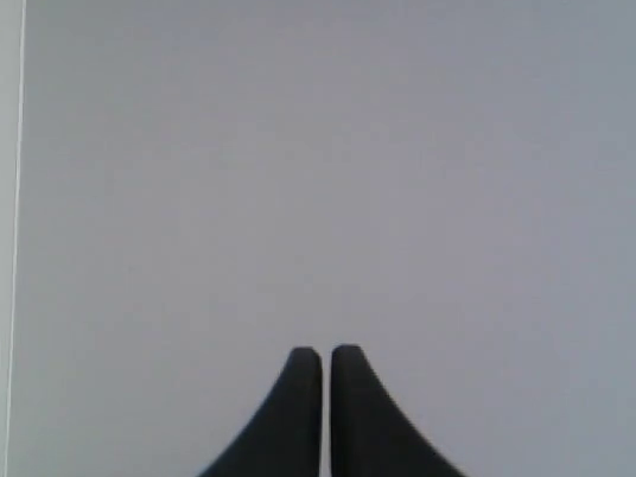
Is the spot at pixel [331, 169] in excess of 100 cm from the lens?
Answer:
No.
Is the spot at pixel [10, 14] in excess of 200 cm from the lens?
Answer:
No.
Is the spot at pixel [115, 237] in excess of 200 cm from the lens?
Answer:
No.
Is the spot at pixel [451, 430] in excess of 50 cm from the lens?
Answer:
Yes.
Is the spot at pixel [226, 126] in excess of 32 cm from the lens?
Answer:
Yes.
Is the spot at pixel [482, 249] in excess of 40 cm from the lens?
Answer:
Yes.
